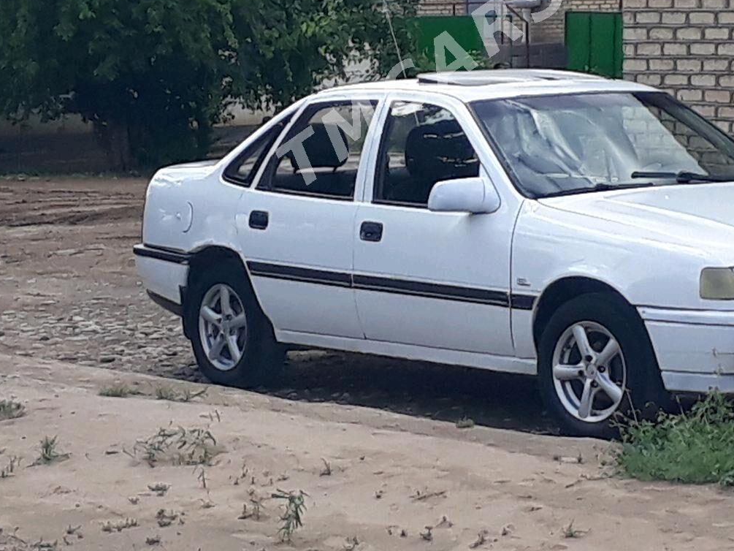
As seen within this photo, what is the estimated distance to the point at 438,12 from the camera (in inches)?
1802

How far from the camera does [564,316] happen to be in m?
8.40

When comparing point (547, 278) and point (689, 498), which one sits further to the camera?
point (547, 278)

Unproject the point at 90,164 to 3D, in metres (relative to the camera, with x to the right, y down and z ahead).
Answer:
(-3.97, -1.61, 29.34)

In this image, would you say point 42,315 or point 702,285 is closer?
point 702,285

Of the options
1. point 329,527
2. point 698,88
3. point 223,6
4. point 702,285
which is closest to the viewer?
point 329,527

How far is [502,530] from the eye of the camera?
6451mm

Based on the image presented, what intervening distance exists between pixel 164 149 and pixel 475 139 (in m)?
18.7

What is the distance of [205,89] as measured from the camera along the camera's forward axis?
87.7ft

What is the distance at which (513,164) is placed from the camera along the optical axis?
29.4 feet

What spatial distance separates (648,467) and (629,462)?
0.09 m

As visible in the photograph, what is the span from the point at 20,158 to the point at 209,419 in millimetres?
21535

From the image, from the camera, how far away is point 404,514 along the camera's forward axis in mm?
6707

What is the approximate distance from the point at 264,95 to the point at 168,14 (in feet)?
8.41

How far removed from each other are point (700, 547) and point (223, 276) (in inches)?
177

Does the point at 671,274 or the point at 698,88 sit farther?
the point at 698,88

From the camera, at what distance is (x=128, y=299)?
13752 mm

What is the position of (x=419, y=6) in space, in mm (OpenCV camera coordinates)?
(1159, -5937, 44573)

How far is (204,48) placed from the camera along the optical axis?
81.9 ft

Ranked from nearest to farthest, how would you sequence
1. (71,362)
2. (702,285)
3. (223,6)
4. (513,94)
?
(702,285)
(513,94)
(71,362)
(223,6)

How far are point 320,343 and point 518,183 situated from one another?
57.4 inches

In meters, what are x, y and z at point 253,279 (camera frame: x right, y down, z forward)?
(-0.55, 0.02, 9.96)

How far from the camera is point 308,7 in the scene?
26.5 meters
